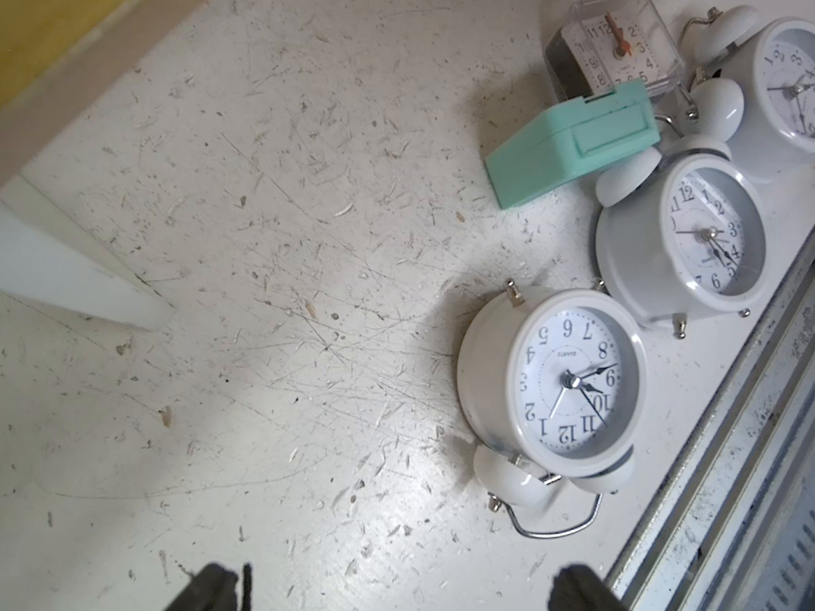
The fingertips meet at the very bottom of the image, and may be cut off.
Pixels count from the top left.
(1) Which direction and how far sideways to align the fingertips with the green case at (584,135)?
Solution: Right by 8.2 cm
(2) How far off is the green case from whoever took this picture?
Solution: 20.6 cm
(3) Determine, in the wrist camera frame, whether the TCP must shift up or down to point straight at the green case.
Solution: Up
